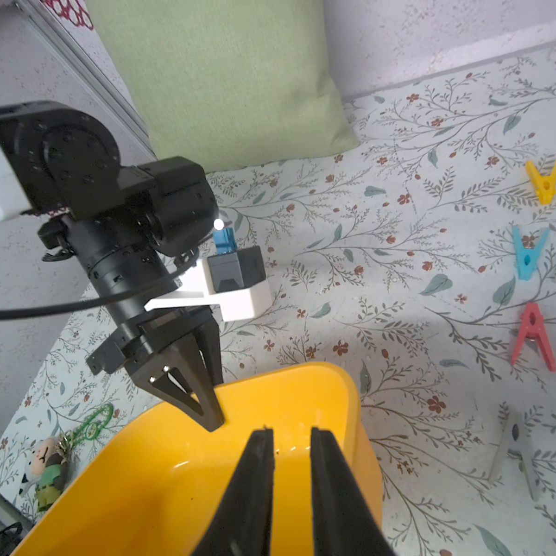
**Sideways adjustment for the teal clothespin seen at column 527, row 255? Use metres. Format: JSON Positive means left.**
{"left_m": -0.228}

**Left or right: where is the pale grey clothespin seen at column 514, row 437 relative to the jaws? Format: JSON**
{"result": "right"}

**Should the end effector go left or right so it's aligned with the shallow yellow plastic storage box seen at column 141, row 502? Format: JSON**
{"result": "left"}

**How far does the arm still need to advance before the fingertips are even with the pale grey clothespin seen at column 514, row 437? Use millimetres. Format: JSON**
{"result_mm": 105}

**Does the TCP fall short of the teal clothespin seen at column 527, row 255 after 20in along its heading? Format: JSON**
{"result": false}

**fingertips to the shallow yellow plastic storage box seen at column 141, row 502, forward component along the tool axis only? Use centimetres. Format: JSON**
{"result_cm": 9.7}

